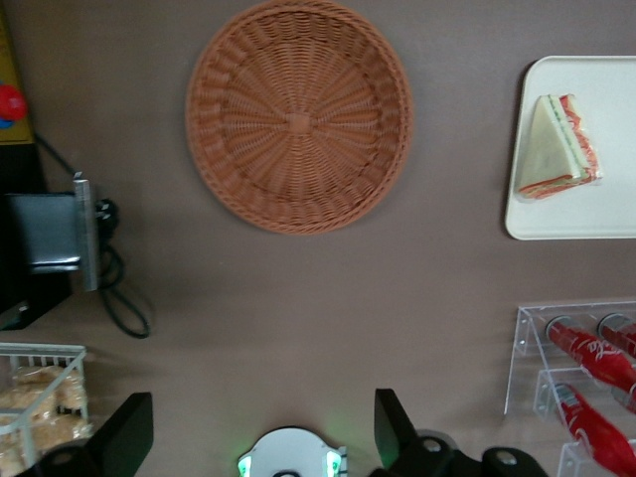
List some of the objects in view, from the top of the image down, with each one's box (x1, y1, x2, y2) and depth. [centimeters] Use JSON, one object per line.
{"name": "round wicker basket", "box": [186, 0, 412, 235], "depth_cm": 53.5}
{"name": "white tray", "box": [506, 57, 636, 239], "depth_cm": 55.2}
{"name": "wrapped sandwich", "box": [517, 94, 602, 200], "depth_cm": 50.2}
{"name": "clear acrylic rack", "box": [504, 301, 636, 477], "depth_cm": 67.5}
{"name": "red bottle", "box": [546, 316, 636, 399], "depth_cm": 54.2}
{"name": "white wire basket", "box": [0, 343, 88, 467], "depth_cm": 62.9}
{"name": "packaged bread", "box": [14, 366, 87, 409], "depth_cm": 61.7}
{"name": "red bottle", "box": [556, 384, 636, 477], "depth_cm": 48.0}
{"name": "packaged bread", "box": [0, 384, 58, 421], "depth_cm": 60.9}
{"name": "packaged bread", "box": [31, 414, 92, 452], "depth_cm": 60.7}

